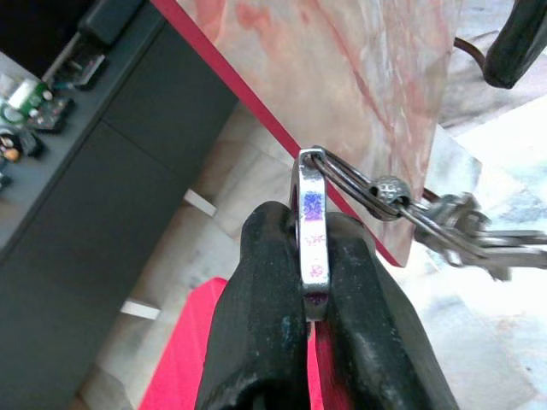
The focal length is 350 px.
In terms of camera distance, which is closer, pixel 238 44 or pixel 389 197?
pixel 389 197

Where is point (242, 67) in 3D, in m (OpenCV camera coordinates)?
(-0.027, -0.111, 0.278)

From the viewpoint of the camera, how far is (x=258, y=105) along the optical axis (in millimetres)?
290

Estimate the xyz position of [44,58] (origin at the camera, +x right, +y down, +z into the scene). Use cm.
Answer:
(-59.4, -37.9, 88.9)

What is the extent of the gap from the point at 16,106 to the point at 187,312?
2.515 ft

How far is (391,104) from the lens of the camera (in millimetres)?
530

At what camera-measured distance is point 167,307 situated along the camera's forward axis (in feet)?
3.73

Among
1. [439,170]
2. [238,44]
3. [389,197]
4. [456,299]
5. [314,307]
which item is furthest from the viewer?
[439,170]

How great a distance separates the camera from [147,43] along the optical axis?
0.86 metres

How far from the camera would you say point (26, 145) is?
0.87 m

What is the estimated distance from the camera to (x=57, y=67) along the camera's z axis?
917 mm

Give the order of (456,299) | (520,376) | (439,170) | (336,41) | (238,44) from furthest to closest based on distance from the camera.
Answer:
1. (439,170)
2. (456,299)
3. (520,376)
4. (336,41)
5. (238,44)

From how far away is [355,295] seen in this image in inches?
2.41

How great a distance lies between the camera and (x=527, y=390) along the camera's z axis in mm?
634

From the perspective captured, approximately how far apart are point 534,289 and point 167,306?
993 millimetres

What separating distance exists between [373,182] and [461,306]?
30.74 inches

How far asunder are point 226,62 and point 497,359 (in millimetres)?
745

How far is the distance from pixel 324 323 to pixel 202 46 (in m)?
0.23

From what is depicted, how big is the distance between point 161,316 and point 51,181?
58.0 cm

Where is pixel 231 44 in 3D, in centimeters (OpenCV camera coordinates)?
(-3.4, -12.4, 26.6)

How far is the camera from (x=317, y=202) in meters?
0.08

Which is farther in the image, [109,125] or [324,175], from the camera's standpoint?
[109,125]

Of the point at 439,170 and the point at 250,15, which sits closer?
the point at 250,15
